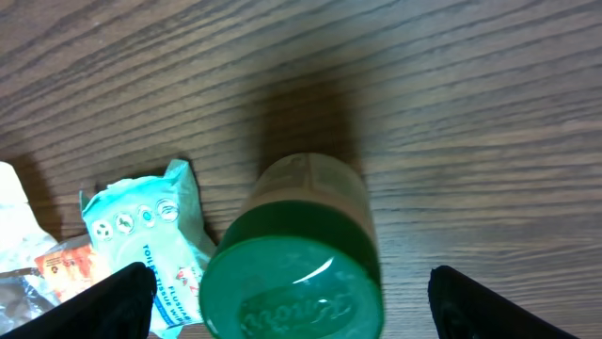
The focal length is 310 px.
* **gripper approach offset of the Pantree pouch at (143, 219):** 74 mm
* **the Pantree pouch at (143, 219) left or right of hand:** Left
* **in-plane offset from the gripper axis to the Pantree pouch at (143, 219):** Left by 89 mm / down by 28 mm
